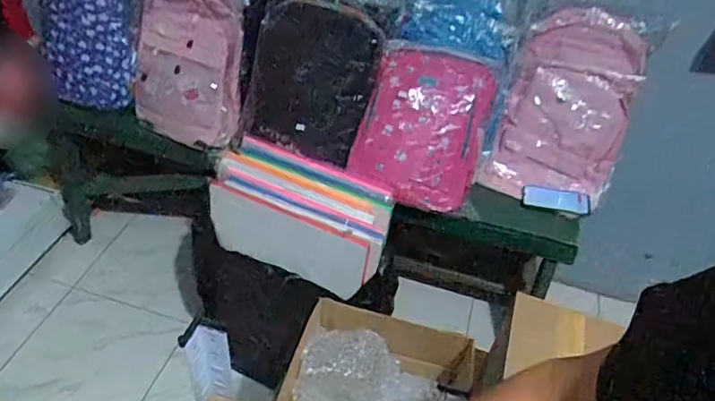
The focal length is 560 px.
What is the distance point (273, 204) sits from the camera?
3.859ft

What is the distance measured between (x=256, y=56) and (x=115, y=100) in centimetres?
38.7

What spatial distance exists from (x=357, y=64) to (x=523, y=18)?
43.2 cm

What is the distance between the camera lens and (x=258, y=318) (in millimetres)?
1360

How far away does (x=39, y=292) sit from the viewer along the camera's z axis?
1.590 m

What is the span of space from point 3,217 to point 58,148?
0.830ft

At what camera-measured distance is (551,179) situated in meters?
1.393

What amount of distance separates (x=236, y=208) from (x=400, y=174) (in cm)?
38.1

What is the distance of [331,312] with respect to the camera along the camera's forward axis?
2.788 ft

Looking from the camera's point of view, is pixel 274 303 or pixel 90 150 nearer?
pixel 274 303

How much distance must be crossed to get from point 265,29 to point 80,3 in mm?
432

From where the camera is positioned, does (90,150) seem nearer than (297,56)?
No

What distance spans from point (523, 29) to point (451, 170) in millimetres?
389

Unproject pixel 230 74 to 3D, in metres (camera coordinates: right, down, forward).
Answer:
(-0.294, -0.292, 1.293)

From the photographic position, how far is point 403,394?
86.3 centimetres

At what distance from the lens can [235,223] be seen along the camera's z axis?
3.997 feet

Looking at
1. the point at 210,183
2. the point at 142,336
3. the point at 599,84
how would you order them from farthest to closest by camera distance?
the point at 142,336, the point at 599,84, the point at 210,183

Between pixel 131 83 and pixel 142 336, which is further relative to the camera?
pixel 142 336

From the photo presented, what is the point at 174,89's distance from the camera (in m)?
1.335

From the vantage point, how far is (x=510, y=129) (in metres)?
1.377

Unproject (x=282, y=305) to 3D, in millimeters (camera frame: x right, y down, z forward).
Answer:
(-177, 249, 1318)

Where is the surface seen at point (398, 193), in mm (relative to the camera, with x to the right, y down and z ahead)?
(90, -15, 1237)

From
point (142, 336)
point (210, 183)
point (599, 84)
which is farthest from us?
point (142, 336)
